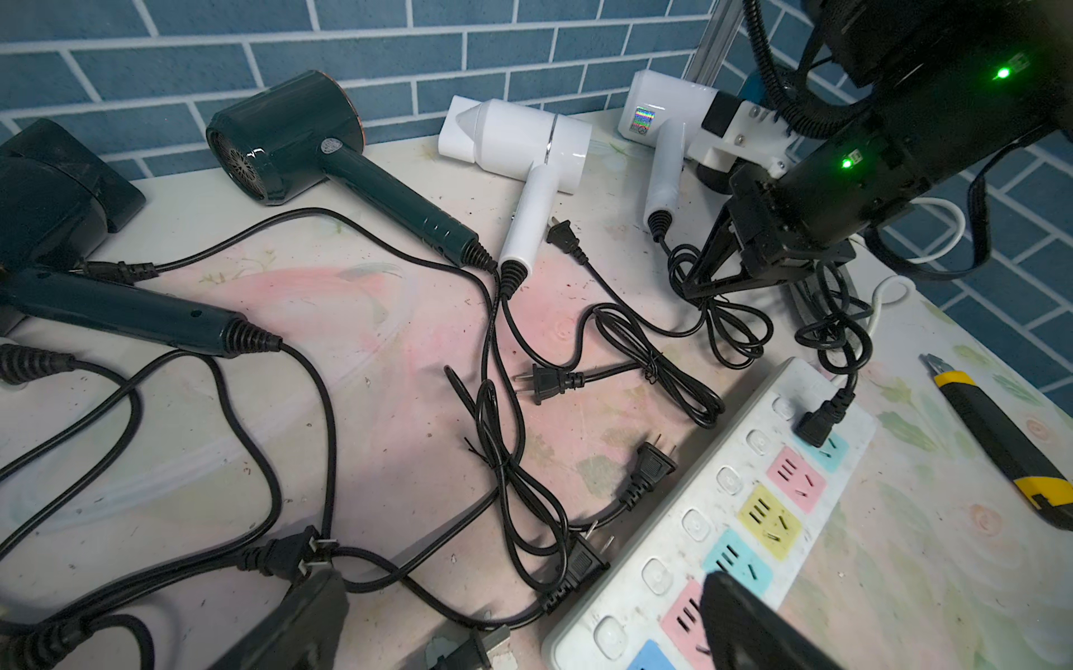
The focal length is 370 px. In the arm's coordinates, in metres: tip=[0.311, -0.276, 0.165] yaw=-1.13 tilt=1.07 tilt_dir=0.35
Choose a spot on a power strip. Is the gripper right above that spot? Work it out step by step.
Power strip: at (743, 515)
Where the gripper would land: (480, 604)
Gap right in the picture ≈ 0.162 m
Gap up in the picture ≈ 0.045 m
Picture right, in the arm's axes = (cos(yaw), sin(yaw)) = (cos(-1.13), sin(-1.13)) = (0.427, -0.904)
Picture up, in the arm's axes = (-sin(yaw), cos(yaw)) = (0.904, 0.427)
Move = gap right × picture right + gap up × picture up = 0.162 × (0.427, -0.904) + 0.045 × (0.904, 0.427) = (0.110, -0.127) m
New position = tip + move = (0.311, -0.276) + (0.110, -0.127) = (0.421, -0.403) m
Length of the move = √(0.110² + (-0.127)²) = 0.168 m
Lined up (within 0.02 m)? 0.168 ≥ 0.02, so no
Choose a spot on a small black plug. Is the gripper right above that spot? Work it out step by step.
Small black plug: at (560, 235)
Where the gripper would land: (480, 604)
Gap right in the picture ≈ 0.059 m
Gap up in the picture ≈ 0.292 m
Picture right, in the arm's axes = (cos(yaw), sin(yaw)) = (cos(-1.13), sin(-1.13)) = (0.427, -0.904)
Picture up, in the arm's axes = (-sin(yaw), cos(yaw)) = (0.904, 0.427)
Move = gap right × picture right + gap up × picture up = 0.059 × (0.427, -0.904) + 0.292 × (0.904, 0.427) = (0.289, 0.071) m
New position = tip + move = (0.311, -0.276) + (0.289, 0.071) = (0.600, -0.205) m
Length of the move = √(0.289² + 0.071²) = 0.298 m
Lined up (within 0.02 m)? 0.298 ≥ 0.02, so no
